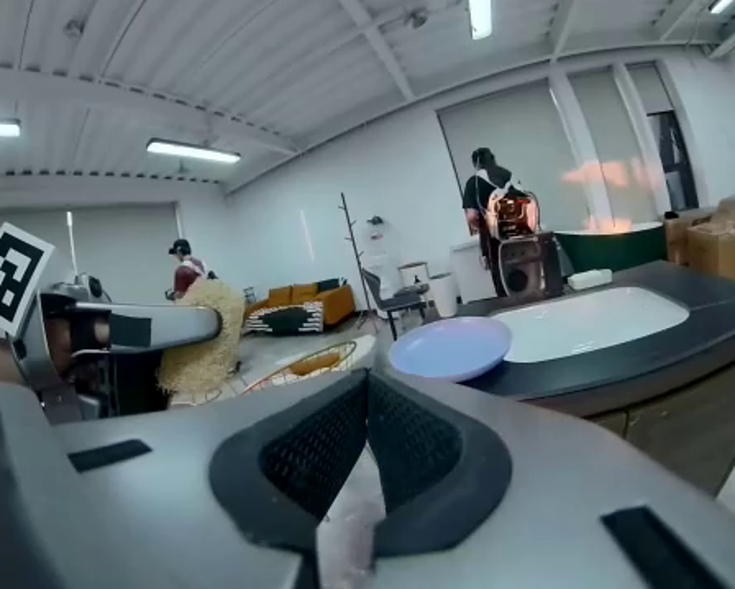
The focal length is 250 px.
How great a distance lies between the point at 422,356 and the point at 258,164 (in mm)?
4386

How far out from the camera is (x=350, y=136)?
122.12 inches

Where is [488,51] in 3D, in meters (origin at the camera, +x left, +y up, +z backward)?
(-1.413, 2.726, -1.838)

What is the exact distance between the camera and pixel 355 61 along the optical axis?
1835 millimetres

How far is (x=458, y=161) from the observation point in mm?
2758

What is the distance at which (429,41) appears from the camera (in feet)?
5.449

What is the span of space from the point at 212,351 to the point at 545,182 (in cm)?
348.2

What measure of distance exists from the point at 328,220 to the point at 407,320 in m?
1.859

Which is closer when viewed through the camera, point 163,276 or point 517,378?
point 517,378

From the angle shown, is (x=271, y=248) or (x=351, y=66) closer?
(x=351, y=66)

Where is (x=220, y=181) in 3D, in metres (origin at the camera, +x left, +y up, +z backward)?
(2.837, 2.069, -4.008)

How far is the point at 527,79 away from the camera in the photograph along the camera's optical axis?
2064 mm

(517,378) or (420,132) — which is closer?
(517,378)

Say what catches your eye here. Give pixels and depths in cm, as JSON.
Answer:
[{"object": "plate", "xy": [450, 348], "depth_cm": 53.8}]

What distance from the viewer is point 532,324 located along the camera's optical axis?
53.8cm

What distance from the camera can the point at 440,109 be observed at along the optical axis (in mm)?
2599

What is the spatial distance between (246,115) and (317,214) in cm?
170.2

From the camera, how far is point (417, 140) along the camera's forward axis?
9.188 ft
